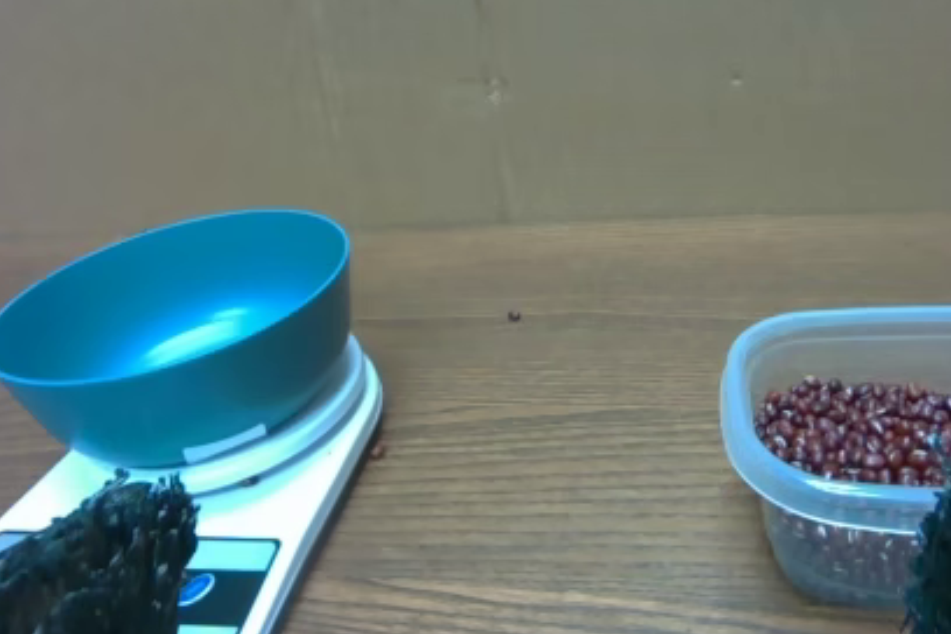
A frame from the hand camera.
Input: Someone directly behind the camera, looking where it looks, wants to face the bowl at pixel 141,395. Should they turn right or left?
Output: left
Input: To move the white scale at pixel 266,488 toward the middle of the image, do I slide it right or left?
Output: right
